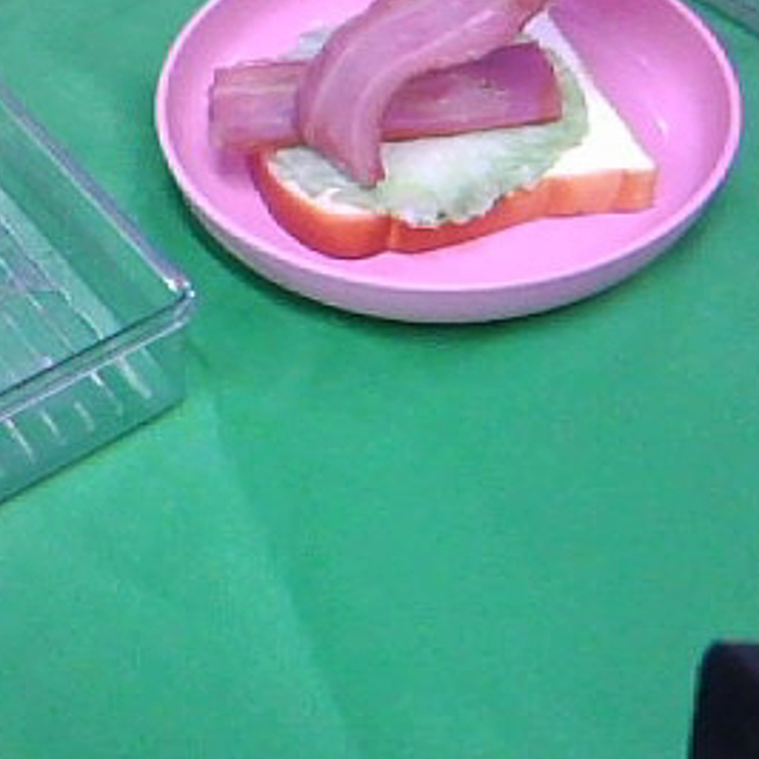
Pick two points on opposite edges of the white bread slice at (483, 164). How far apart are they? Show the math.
Real size ≈ 12.4 cm
Edge pixels: (314, 247), (612, 102)
Size in the image = sqrt((612 - 314)^2 + (247 - 102)^2) = 331 px
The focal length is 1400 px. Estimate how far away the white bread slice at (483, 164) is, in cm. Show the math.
Distance = focal length * real size / size in the image = 1400 * 12.4 / 331 = 52.4 cm
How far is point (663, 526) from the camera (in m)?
0.426
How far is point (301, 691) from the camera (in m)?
0.396
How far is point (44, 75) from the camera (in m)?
0.584
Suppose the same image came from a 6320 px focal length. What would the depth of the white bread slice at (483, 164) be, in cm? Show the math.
Distance = focal length * real size / size in the image = 6320 * 12.4 / 331 = 236.8 cm
